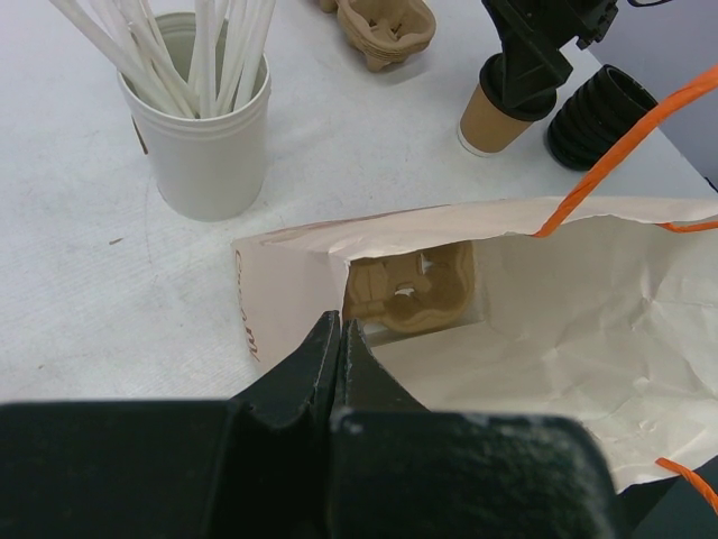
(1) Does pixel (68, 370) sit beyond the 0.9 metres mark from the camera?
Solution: no
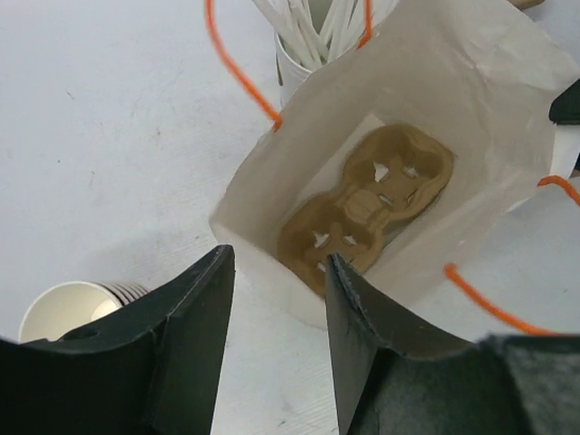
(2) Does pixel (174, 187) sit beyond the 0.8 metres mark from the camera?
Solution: no
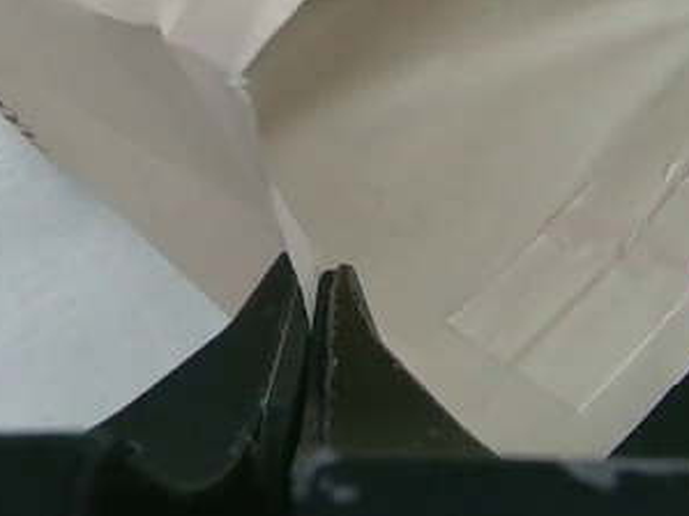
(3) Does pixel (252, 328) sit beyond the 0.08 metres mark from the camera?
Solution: yes
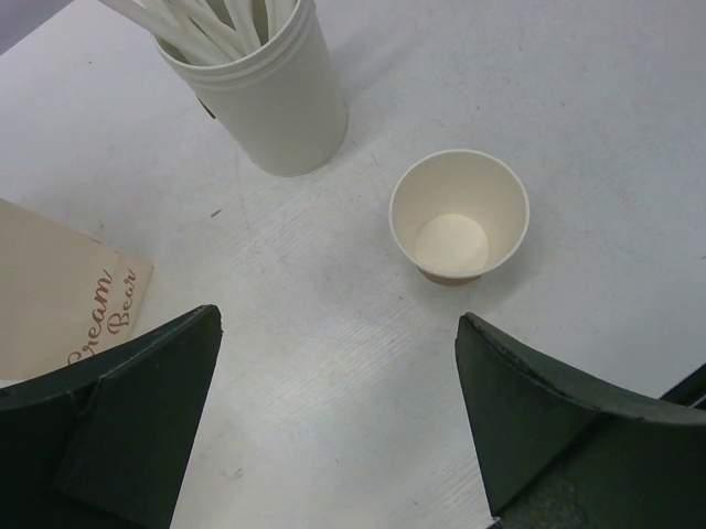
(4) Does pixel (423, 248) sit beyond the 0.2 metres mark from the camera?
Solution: yes
